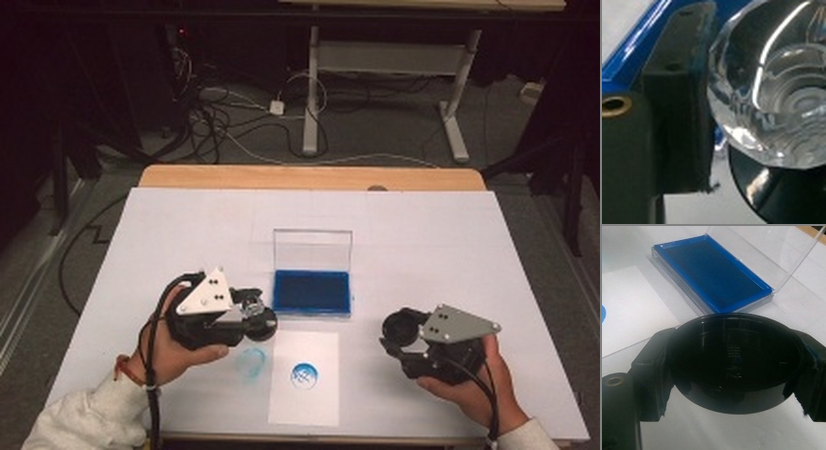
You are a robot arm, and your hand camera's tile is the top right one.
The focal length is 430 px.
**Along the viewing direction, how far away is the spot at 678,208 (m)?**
approx. 0.216 meters

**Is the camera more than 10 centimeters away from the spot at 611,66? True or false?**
true

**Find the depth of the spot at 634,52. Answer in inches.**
approx. 9.8 inches

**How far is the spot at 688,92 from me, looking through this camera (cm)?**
approx. 8.0 centimeters

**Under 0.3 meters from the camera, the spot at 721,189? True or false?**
true

